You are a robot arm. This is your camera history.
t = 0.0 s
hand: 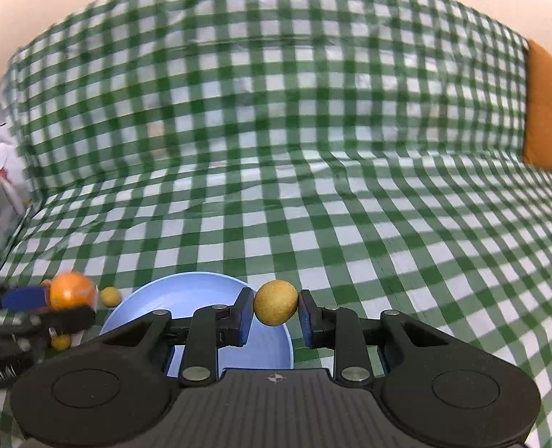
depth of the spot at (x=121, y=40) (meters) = 0.39
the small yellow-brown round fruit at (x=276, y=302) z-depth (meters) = 0.13
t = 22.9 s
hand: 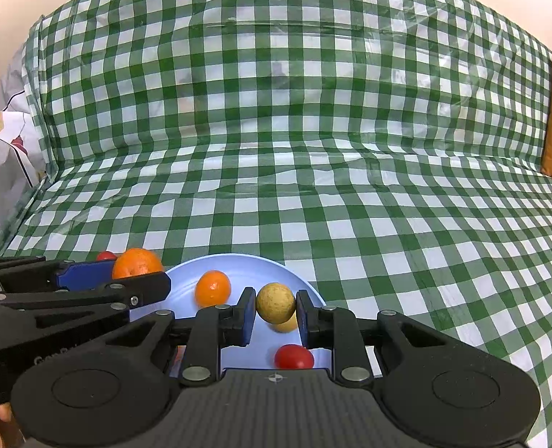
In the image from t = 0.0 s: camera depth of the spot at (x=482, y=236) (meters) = 0.36
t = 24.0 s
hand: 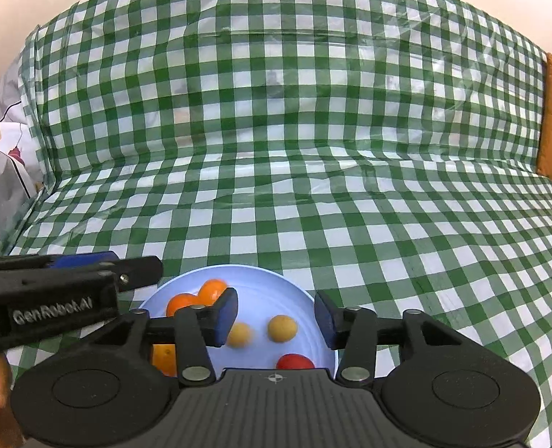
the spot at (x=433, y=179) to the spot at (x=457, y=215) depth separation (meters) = 0.08
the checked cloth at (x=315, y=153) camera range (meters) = 0.52
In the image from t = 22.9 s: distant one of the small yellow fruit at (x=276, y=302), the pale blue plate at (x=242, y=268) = pale blue plate
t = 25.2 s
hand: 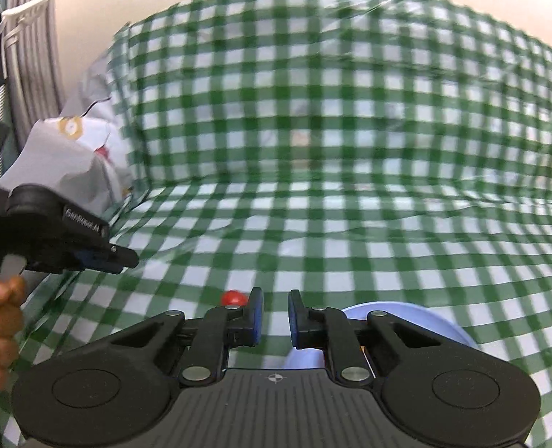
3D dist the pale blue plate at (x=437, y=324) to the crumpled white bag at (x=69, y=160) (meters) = 0.59
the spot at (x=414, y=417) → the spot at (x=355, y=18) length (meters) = 0.57
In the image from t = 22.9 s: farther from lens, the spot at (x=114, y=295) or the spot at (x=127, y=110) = spot at (x=127, y=110)
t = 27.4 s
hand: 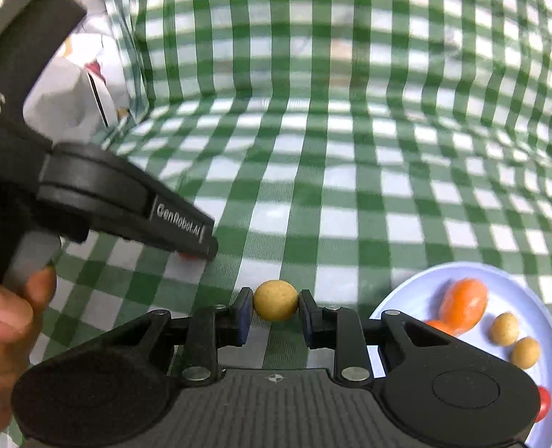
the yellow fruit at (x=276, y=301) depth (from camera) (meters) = 0.13
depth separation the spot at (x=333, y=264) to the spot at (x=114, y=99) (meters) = 0.15
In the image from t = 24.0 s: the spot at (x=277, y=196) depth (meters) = 0.42
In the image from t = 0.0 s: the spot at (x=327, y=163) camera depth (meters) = 0.50
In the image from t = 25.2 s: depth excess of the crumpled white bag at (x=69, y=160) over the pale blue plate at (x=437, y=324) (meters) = 0.13
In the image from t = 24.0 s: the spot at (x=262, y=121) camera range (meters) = 0.51
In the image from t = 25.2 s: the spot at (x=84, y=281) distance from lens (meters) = 0.33
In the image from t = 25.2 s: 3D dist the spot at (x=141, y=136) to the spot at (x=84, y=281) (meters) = 0.33
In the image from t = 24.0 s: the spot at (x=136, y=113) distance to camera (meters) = 0.47
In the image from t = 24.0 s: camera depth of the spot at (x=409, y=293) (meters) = 0.29
